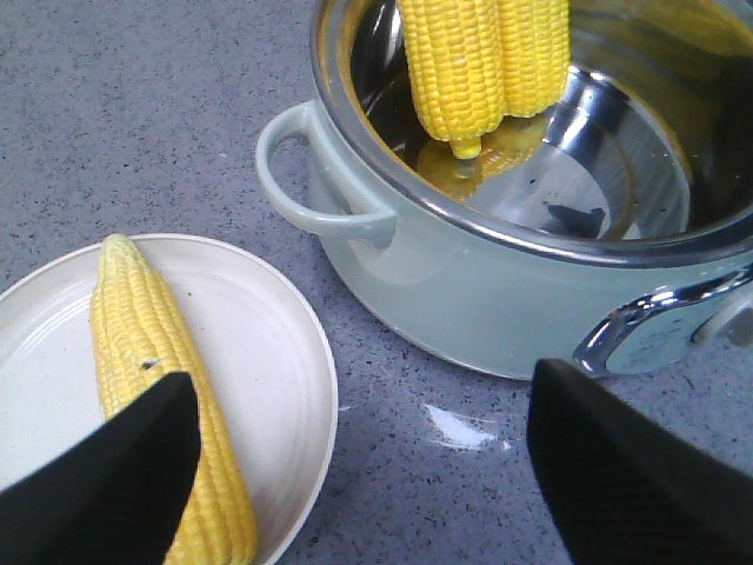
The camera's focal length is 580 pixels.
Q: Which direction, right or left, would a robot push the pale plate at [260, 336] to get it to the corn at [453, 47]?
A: Right
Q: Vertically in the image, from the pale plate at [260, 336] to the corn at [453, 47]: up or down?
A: Up
